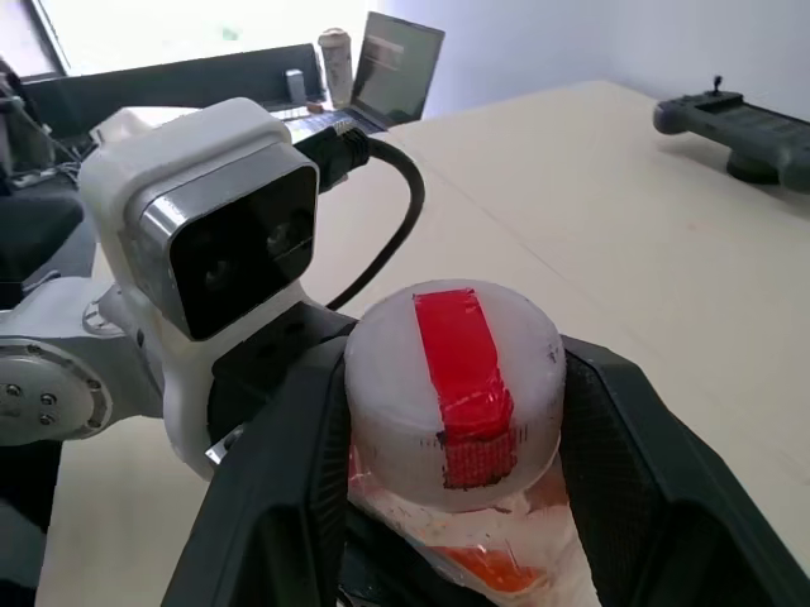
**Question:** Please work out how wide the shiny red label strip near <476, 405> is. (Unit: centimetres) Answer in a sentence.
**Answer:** The width of the shiny red label strip near <476, 405> is 1.1 centimeters.

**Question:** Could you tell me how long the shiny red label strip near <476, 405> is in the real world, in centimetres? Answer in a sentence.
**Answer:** Tip to tip, the shiny red label strip near <476, 405> measures about 3.4 centimeters.

